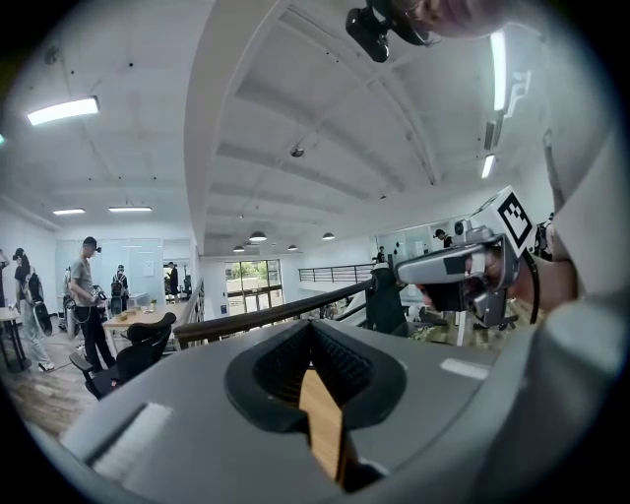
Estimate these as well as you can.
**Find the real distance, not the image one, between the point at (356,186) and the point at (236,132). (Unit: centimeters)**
I'd say 407.8 centimeters.

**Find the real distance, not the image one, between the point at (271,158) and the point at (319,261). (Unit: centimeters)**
I'd say 495.4 centimeters.

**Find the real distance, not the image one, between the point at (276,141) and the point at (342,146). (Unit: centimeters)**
I'd say 137.0 centimeters.

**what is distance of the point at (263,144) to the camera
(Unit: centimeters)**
Roughly 266.9 centimeters.

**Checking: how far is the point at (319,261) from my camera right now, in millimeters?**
7084 millimeters or so.

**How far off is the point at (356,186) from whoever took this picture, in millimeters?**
Roughly 4935 millimeters.

